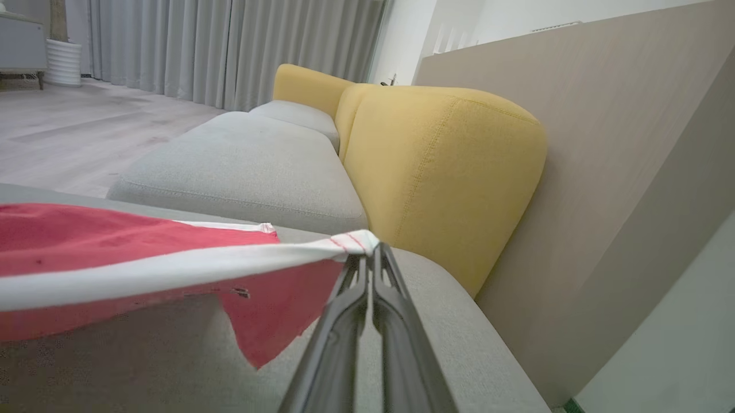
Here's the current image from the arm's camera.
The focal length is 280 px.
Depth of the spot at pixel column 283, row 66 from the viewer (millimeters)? Relative to the camera, the spot at pixel column 283, row 66 sits at a depth of 2567 mm.
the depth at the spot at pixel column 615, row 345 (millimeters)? The distance from the camera to the spot at pixel column 615, row 345 is 639 mm.
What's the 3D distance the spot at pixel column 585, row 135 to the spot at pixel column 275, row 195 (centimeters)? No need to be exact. distance from the spot at pixel column 585, row 135 to the spot at pixel column 275, row 195 is roughly 67 cm
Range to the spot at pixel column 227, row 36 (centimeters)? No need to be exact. The depth of the spot at pixel column 227, row 36 is 294 cm.
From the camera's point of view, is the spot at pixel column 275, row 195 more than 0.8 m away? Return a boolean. False
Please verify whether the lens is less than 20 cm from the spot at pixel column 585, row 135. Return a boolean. False
